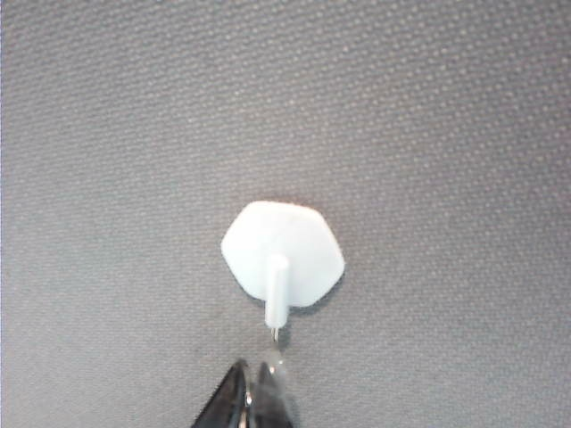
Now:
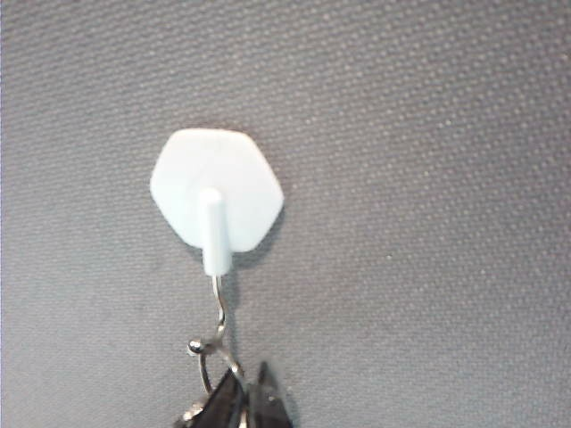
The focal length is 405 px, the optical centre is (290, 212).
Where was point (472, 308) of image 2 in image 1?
[513, 363]
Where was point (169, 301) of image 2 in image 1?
[225, 346]
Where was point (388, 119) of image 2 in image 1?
[450, 203]
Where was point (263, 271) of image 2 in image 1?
[319, 324]
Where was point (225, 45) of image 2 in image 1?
[303, 135]
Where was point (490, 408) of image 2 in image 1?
out of view
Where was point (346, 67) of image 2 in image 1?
[415, 159]
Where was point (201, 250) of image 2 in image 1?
[262, 302]
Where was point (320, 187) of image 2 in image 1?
[381, 255]
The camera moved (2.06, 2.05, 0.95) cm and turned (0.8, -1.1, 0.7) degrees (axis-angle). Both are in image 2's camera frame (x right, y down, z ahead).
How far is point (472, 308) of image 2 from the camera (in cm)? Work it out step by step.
Same point in image 1: (513, 363)
Lens distortion: small
Without the rotation = (513, 363) rotated by (-0.8, 1.1, -0.7) degrees = (526, 368)
Parallax in y = 368 − 308 = 60 px
Pixels from centre = 368 − 212 = 156 px
Depth = (focal length × move down − pixels from centre × move ahead) ÷ parallax = (405 × 2.05 − 156 × 0.95) ÷ 60 = (830.25 − 148.2) ÷ 60 = 682.05 ÷ 60 = 11.4 cm
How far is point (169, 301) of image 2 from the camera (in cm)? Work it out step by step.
Same point in image 1: (225, 346)
Lens distortion: small
Without the rotation = (225, 346) rotated by (-0.8, 1.1, -0.7) degrees = (234, 353)
Parallax in x = 234 − 169 = 65 px
Pixels from centre = 234 − 290 = -56 px
Depth = (focal length × move right − pixels from centre × move ahead) ÷ parallax = (405 × 2.06 − (-56) × 0.95) ÷ 65 = (834.3 − (-53.2)) ÷ 65 = 887.5 ÷ 65 = 13.7 cm
